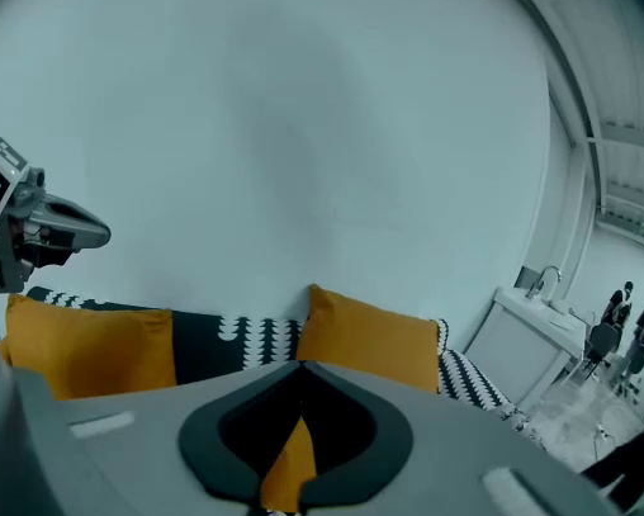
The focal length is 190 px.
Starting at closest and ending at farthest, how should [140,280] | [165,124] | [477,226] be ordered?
1. [165,124]
2. [140,280]
3. [477,226]

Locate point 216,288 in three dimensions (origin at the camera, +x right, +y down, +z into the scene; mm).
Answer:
(-271, 75, 443)

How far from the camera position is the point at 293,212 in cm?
44.2

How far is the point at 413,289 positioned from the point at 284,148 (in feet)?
1.859

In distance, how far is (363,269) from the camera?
0.534 meters

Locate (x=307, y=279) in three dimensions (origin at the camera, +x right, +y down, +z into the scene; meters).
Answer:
(-0.038, 0.057, 0.499)

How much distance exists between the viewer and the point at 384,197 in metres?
0.485

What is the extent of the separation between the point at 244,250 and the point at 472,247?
785 mm

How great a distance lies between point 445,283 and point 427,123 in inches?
21.03

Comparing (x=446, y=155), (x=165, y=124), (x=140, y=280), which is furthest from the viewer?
(x=446, y=155)

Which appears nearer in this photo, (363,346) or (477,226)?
(363,346)

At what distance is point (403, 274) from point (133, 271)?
77.8 cm

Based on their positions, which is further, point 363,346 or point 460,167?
point 460,167

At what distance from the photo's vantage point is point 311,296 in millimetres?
471

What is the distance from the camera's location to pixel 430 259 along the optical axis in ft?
1.939

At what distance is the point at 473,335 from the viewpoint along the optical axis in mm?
872

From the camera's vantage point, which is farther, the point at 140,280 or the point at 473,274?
the point at 473,274

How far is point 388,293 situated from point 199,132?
2.180 feet

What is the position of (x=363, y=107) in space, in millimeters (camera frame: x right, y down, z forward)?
(106, -372, 409)

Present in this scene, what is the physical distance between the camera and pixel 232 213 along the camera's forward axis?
16.03 inches

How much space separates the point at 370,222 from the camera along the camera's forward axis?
49.6 cm

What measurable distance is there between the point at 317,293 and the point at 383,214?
26.9 centimetres

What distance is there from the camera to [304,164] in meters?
0.418
